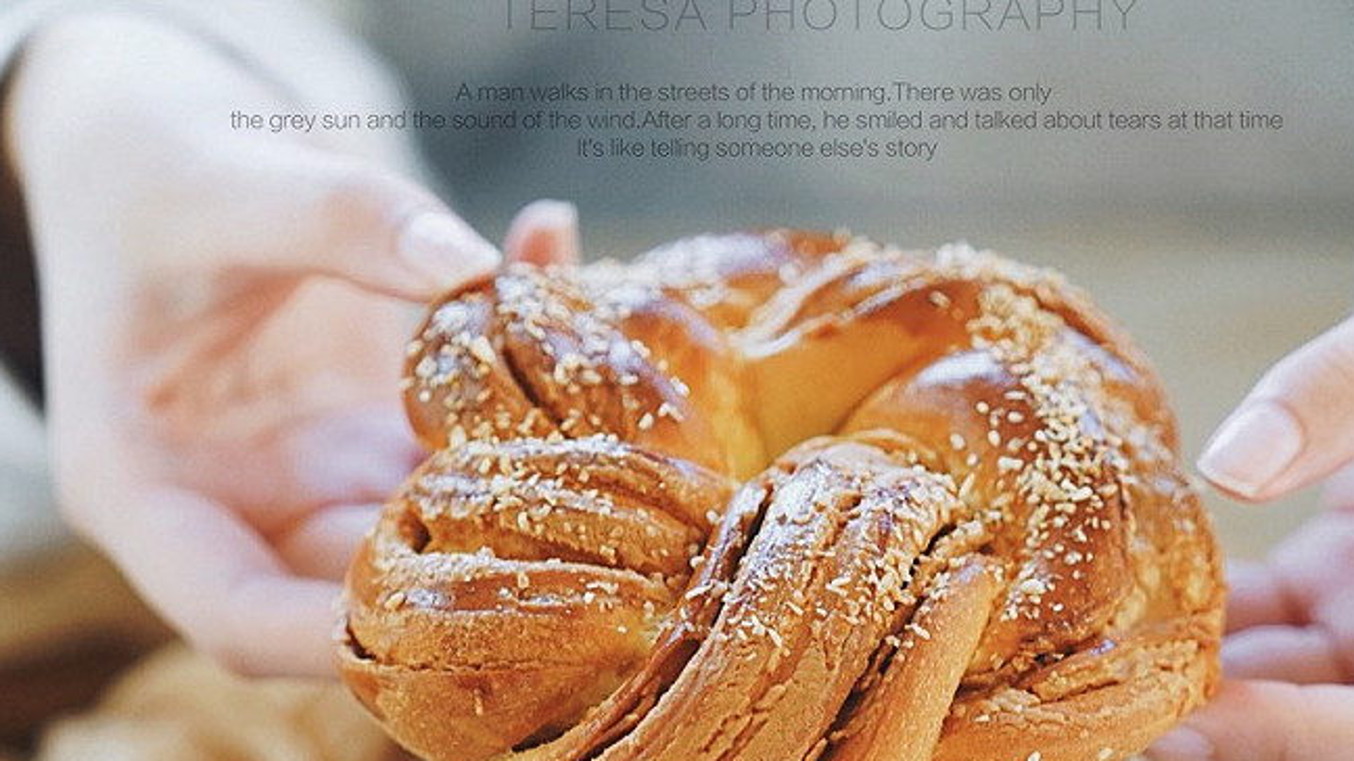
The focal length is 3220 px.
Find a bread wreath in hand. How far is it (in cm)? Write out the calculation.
Position in the image: (780, 550)
Edge pixels: (354, 575), (1206, 532)
Size in the image = √((1206 - 354)² + (575 - 532)²) = 853 px
Real size ≈ 13.5 cm
Depth = focal length × real size / size in the image = 3220 × 13.5 / 853 = 51.0 cm
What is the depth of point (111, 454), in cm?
64.9
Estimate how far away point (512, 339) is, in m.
0.527
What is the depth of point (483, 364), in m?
0.524
